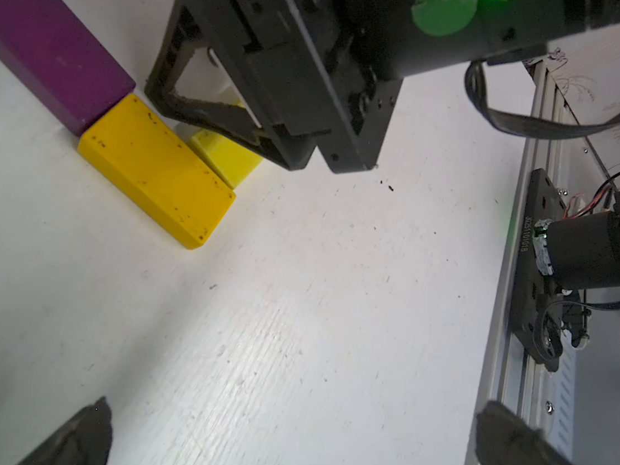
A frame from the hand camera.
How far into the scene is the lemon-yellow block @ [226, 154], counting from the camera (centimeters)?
17.0
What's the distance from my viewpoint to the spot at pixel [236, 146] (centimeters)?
17.4
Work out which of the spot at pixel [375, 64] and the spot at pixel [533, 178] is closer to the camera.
spot at pixel [375, 64]
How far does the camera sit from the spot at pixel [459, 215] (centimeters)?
31.7
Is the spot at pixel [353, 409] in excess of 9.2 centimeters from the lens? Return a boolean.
True
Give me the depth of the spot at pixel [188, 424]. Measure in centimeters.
15.1
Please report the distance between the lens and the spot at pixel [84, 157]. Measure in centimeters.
14.2
